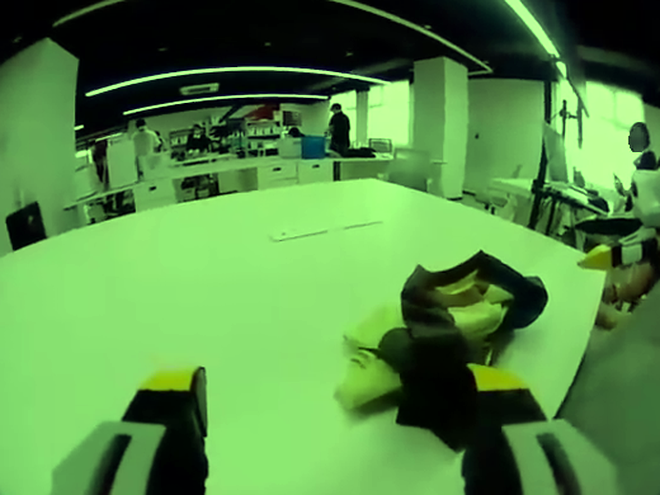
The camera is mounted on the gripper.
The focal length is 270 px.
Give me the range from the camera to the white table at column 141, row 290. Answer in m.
0.4 m
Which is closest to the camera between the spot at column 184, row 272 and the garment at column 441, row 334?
The garment at column 441, row 334
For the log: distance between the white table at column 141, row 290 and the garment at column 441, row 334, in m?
0.5 m
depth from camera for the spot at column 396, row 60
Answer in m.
3.9 m
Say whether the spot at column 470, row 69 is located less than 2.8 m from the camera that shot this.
No
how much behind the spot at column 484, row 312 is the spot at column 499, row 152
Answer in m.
3.7 m
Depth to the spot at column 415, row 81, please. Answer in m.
3.9 m
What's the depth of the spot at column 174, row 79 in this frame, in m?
3.9 m
